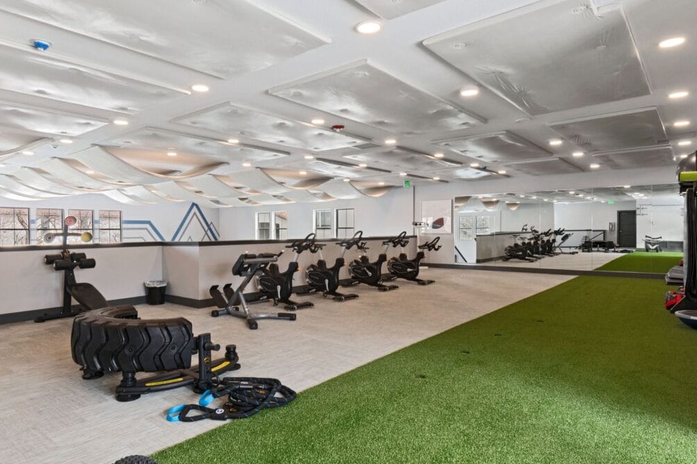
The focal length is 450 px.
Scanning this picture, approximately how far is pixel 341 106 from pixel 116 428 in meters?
4.52

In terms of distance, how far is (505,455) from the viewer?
2.62 metres

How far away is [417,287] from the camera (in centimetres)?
978

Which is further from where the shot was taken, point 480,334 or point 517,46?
point 480,334

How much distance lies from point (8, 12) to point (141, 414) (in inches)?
125

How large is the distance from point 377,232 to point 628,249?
7615 millimetres

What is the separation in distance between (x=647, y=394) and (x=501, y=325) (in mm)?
2410

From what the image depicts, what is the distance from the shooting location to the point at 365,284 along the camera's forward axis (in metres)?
9.87

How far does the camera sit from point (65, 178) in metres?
10.2

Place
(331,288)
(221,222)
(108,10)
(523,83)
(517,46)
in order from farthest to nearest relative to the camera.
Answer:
(221,222), (331,288), (523,83), (517,46), (108,10)

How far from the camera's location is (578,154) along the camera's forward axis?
990 centimetres

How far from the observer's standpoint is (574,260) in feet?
47.5

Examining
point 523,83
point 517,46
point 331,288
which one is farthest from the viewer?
point 331,288

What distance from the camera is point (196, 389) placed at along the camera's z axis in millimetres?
3485

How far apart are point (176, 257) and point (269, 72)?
3.73 m

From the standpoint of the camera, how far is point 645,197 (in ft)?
41.9

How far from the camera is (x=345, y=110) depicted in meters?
6.16

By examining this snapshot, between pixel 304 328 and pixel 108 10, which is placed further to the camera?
pixel 304 328

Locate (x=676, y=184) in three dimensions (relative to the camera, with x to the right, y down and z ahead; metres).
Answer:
(7.85, -1.14, 11.55)

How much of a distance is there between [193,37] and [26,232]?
16.6 meters

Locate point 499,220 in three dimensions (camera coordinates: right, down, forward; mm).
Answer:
(4906, -359, 15321)

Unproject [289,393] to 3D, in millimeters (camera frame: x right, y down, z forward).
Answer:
(-447, 1195, 3329)

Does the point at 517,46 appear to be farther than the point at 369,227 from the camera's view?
No
